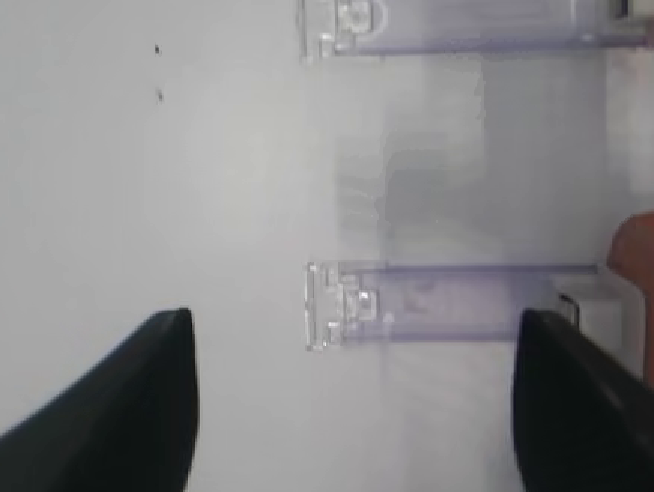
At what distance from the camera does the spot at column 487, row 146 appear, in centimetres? ~31.8 cm
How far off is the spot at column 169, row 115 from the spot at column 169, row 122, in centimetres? ~0.3 cm
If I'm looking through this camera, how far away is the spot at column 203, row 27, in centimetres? ~31.9 cm
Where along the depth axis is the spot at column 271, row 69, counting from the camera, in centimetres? ~32.0 cm
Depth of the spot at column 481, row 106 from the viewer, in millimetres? ~315 mm
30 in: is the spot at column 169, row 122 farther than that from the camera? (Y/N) N
